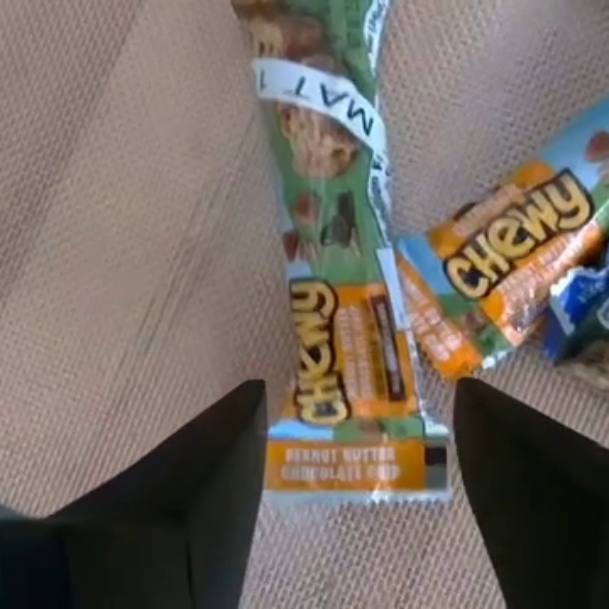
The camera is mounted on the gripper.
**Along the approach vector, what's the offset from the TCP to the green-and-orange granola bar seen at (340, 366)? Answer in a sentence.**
Projected onto the approach axis, the distance from the fingertips to the green-and-orange granola bar seen at (340, 366) comes to 1.0 cm.

